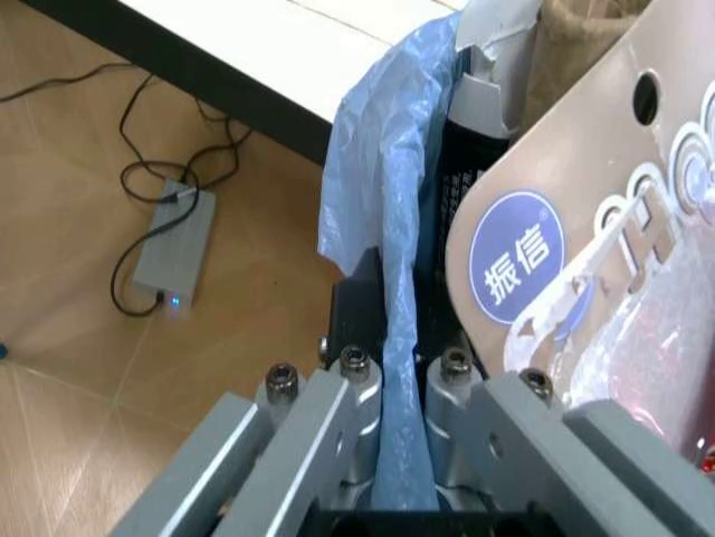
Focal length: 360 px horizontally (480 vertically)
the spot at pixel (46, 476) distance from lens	705 millimetres
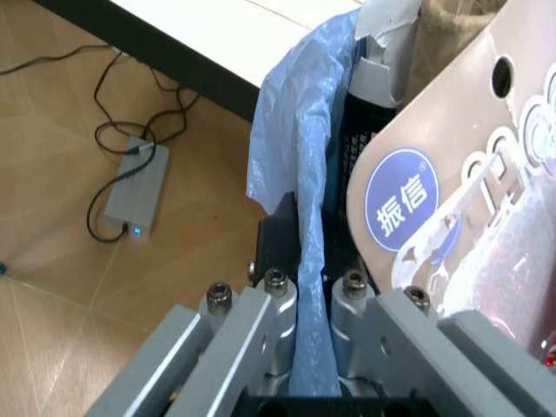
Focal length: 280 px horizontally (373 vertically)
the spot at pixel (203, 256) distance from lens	970 millimetres
